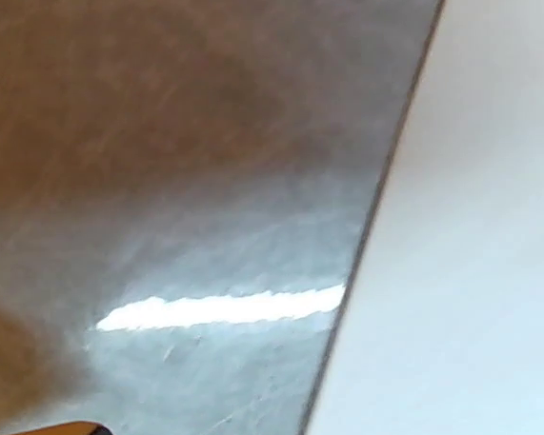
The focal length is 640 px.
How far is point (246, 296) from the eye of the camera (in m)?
0.121

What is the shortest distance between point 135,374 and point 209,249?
29mm

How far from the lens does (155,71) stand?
0.100m

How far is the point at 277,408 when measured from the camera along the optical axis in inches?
5.24

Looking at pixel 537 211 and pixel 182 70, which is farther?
pixel 537 211

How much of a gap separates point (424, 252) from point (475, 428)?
0.064 meters

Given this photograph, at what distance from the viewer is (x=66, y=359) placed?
110 millimetres

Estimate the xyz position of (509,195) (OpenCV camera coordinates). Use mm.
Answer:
(54, -4, 140)

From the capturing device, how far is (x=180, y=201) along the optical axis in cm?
10.9

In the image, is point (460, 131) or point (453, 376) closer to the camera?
point (460, 131)

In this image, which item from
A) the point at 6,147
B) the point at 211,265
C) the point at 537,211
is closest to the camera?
the point at 6,147

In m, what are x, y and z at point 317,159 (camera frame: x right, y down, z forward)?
(0.008, -0.011, 0.117)

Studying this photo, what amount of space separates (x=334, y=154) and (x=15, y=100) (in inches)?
2.31

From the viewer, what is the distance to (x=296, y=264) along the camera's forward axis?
12.3cm

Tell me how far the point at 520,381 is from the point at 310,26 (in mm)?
117

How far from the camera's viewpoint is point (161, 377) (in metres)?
0.119

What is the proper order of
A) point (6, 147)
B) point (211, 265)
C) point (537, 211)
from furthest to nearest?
point (537, 211)
point (211, 265)
point (6, 147)

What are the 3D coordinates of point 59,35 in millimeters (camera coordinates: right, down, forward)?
(-34, -27, 92)

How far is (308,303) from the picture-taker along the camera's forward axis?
0.416 feet

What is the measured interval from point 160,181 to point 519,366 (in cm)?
11.4

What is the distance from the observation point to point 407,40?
0.380 ft
